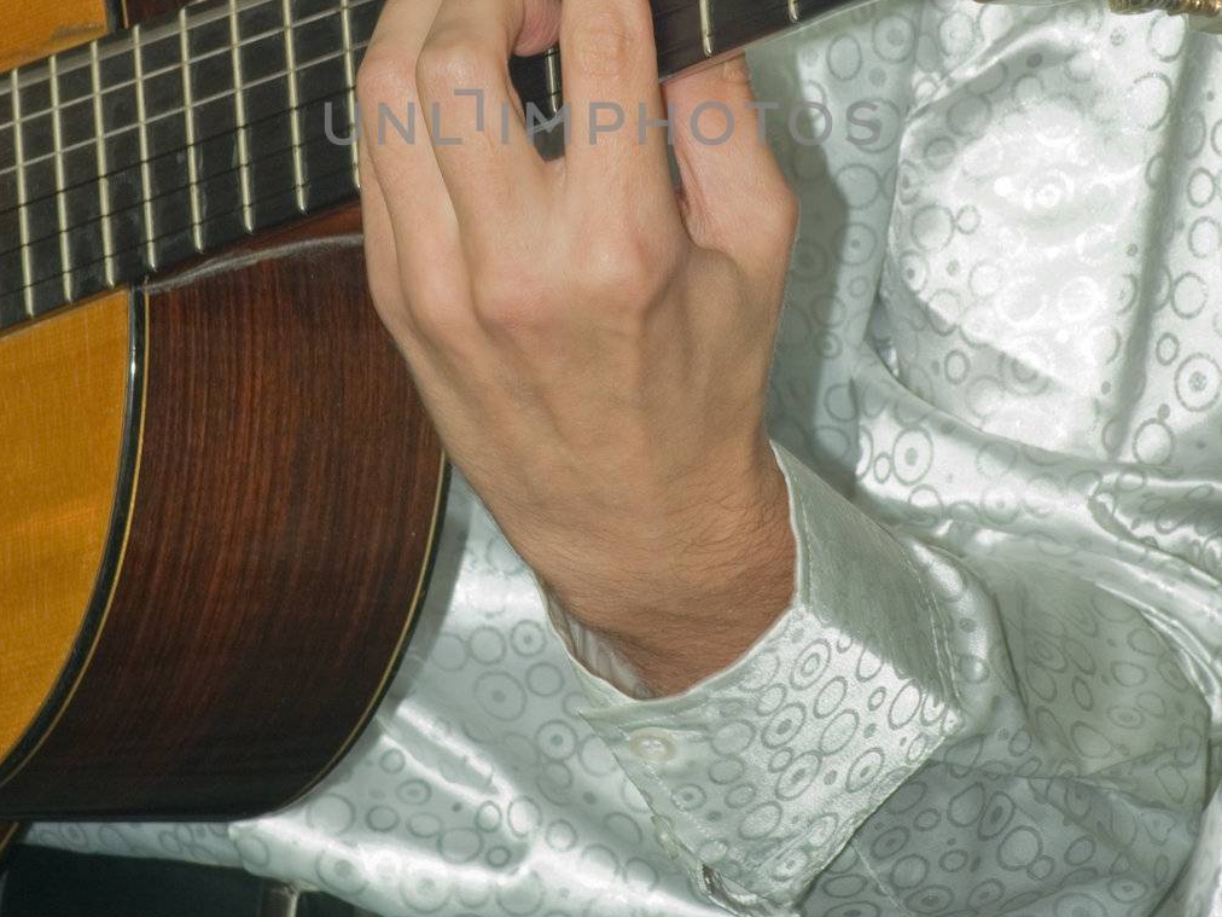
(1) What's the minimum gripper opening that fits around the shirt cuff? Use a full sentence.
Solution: For the shirt cuff, the width is 89 millimeters.
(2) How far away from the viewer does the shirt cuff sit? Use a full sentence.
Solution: Measured from the camera, the shirt cuff is 722 millimeters away.
